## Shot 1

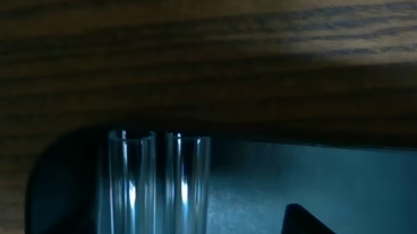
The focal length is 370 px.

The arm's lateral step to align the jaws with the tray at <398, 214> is 8.4 cm right.
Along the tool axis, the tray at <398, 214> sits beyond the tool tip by 4.1 cm.
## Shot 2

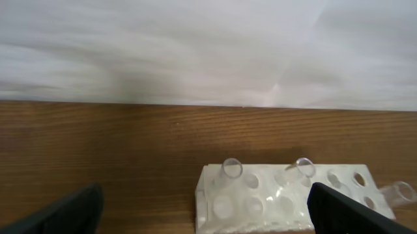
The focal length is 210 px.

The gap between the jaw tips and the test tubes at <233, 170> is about 11.3 cm.
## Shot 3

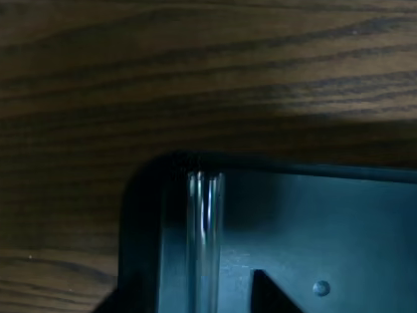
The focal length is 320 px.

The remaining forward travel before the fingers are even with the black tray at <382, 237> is 6.0 cm.
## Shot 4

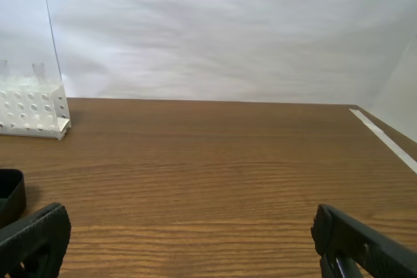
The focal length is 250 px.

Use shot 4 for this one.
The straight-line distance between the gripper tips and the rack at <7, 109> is 44.7 cm.
